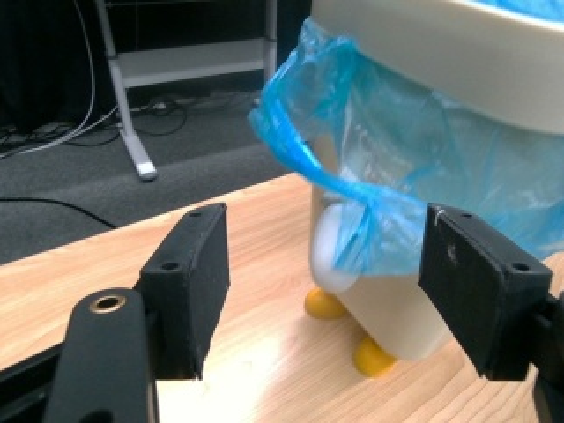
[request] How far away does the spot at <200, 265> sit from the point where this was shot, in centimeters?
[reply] 7.8 cm
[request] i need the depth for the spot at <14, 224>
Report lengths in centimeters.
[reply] 134.7 cm
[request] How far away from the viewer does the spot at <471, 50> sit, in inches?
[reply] 5.8 in
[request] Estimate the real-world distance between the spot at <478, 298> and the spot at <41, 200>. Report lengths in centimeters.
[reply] 167.7 cm
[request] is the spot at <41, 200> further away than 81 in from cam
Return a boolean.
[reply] false
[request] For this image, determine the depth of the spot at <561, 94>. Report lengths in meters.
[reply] 0.143 m
